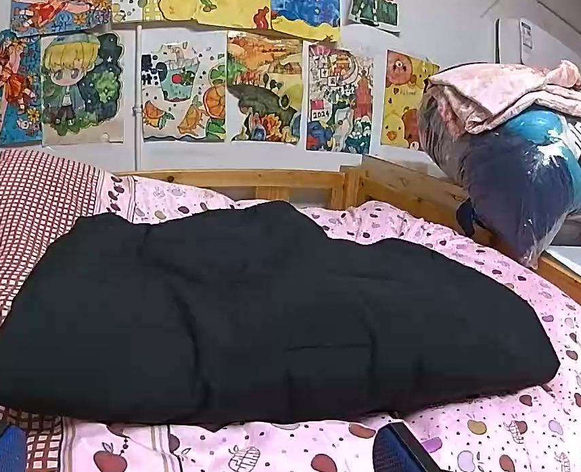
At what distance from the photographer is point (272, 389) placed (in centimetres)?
24.9

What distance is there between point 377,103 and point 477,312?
48.92 inches

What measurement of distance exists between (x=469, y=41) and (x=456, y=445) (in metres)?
1.74

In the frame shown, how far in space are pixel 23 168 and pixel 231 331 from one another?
0.51m

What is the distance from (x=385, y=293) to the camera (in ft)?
1.05

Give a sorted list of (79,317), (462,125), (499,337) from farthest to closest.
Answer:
(462,125), (499,337), (79,317)

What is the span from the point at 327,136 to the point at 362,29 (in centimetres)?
42.9

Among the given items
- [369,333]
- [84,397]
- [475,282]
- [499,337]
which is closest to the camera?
[84,397]

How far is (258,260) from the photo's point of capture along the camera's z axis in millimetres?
334

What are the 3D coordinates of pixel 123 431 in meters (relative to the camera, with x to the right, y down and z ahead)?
(-0.099, 0.117, 0.218)

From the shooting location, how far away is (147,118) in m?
1.19

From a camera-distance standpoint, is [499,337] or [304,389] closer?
[304,389]

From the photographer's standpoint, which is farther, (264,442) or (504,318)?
(504,318)

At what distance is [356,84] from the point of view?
1.41 metres

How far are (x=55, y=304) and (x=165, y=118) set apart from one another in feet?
3.53

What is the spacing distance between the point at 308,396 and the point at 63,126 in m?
1.16

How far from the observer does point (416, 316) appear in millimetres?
314

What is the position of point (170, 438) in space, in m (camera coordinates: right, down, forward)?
(-0.071, 0.124, 0.228)

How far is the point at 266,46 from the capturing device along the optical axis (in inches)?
49.61

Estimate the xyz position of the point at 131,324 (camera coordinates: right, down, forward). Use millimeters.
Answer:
(-98, 54, 241)

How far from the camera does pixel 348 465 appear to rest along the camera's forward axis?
0.784ft

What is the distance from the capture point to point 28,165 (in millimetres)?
564

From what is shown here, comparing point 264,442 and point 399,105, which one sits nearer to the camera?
point 264,442
